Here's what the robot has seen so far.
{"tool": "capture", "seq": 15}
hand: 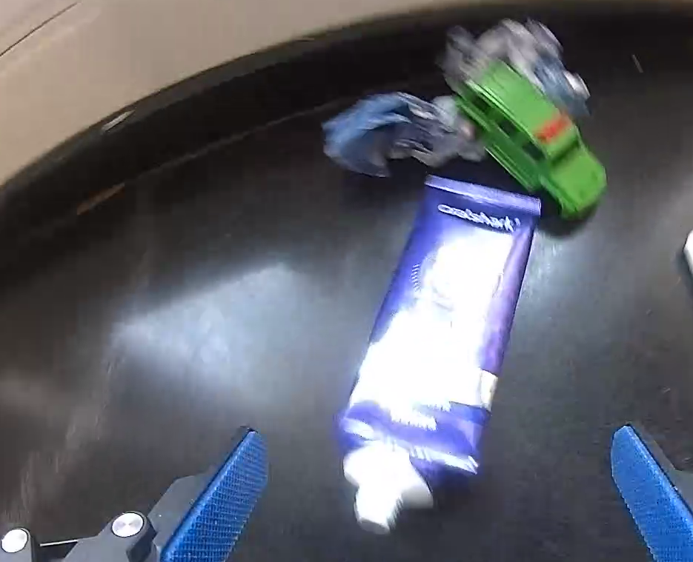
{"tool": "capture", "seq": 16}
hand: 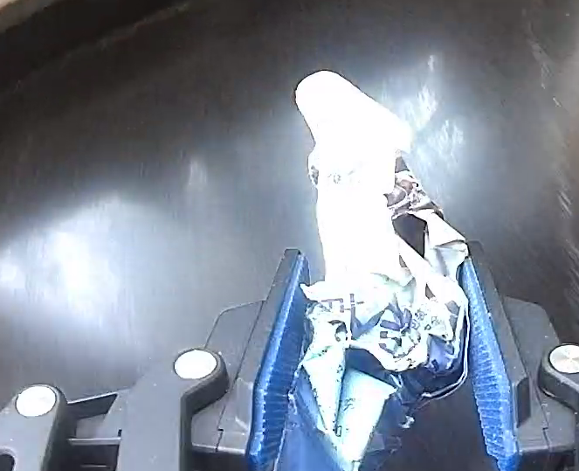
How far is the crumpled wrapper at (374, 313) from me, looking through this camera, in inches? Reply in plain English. Approximately 4.2 inches.
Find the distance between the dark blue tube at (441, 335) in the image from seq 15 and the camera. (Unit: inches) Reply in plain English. It's roughly 6.5 inches from the lens.
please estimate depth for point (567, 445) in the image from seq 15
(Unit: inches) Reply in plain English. Roughly 6.1 inches.
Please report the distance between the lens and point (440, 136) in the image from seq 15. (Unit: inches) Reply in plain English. Point (440, 136) in the image from seq 15 sits about 7.8 inches away.
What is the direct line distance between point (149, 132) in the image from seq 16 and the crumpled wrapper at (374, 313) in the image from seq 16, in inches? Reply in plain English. It's about 6.2 inches.
